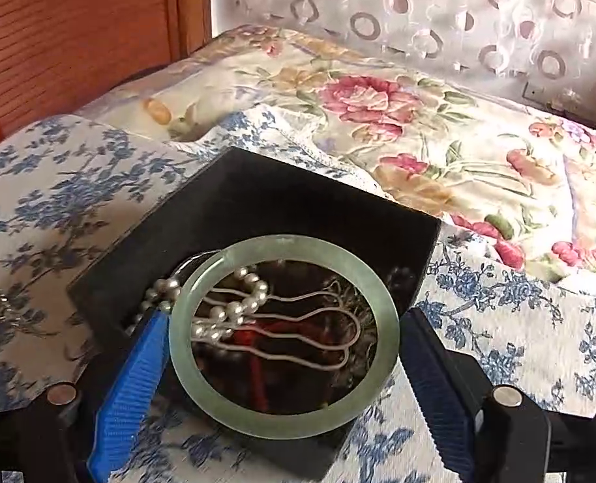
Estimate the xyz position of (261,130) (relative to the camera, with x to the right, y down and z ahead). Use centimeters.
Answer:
(-7.5, -23.0, 80.9)

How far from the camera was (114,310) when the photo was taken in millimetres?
177

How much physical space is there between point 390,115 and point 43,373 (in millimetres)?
963

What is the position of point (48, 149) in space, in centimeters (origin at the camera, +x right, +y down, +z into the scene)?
(-23.8, -8.5, 32.3)

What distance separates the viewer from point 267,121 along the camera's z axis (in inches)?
32.72

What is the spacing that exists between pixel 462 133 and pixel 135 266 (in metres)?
0.947

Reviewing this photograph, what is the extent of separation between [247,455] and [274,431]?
76 mm

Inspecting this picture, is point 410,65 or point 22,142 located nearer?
point 22,142

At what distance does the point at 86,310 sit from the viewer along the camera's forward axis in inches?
5.96

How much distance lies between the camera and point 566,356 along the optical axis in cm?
19.8

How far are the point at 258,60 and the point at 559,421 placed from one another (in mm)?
1216

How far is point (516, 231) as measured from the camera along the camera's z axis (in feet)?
2.234

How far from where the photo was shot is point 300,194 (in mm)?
219

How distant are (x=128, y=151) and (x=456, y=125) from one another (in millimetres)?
884

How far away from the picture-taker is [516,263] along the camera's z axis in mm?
610

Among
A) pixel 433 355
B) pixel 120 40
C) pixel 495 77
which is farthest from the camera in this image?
pixel 495 77

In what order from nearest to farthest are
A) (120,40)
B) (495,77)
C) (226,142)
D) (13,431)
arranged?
(13,431) < (226,142) < (120,40) < (495,77)

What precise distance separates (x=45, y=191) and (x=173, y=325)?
243mm

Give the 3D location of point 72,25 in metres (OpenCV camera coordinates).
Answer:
(-0.570, -0.539, 0.787)

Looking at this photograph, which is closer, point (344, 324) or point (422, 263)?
point (422, 263)

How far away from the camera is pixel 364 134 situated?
35.19 inches

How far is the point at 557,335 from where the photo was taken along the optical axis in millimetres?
207

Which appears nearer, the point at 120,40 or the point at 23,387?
the point at 23,387
